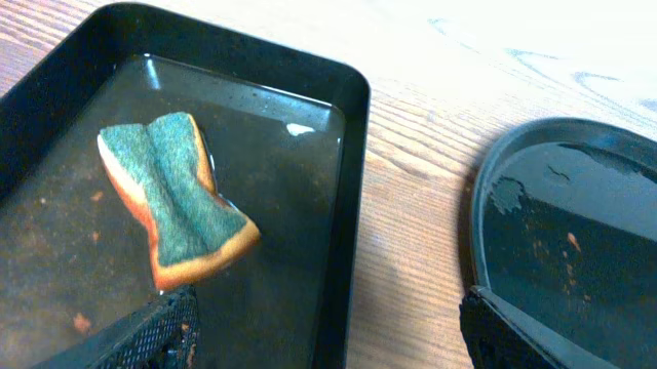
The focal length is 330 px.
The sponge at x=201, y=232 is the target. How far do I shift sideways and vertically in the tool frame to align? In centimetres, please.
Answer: Left: 6.3 cm; down: 2.1 cm.
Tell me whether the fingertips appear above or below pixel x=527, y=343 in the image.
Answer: Above.
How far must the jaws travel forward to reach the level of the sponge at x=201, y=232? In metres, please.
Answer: 0.067 m.
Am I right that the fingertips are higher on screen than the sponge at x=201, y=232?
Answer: No.
